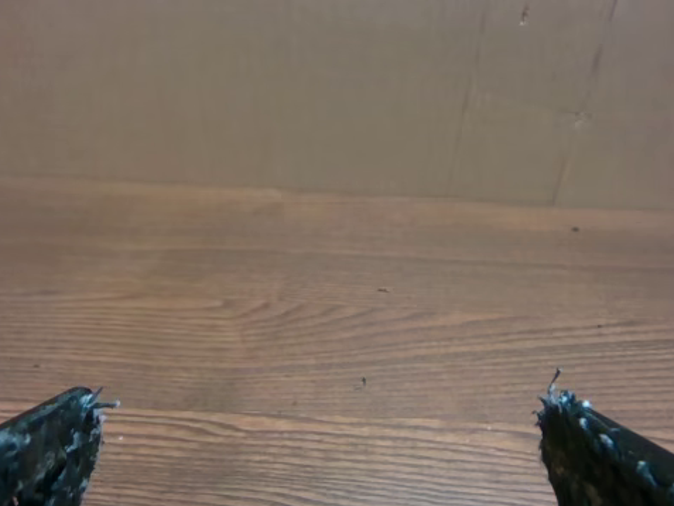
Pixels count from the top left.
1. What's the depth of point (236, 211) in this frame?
Point (236, 211) sits about 21.7 inches away.
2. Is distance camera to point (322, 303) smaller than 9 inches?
No.
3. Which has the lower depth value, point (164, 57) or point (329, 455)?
Point (329, 455), I think.
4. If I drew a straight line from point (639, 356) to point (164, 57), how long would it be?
Approximately 22.7 inches.
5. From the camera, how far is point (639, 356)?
The depth is 14.6 inches.
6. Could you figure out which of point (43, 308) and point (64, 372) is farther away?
Point (43, 308), it's more distant.
